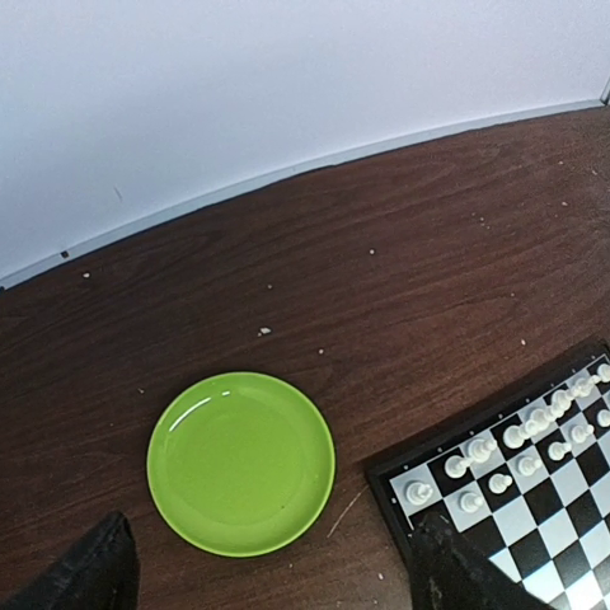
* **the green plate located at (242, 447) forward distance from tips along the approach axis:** 0.20 m
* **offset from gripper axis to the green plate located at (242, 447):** left by 0.03 m, down by 0.15 m
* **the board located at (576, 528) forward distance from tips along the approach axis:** 0.11 m
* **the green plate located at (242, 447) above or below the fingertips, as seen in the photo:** above
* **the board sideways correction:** right by 0.25 m
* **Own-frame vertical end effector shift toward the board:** down
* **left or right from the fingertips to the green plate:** left
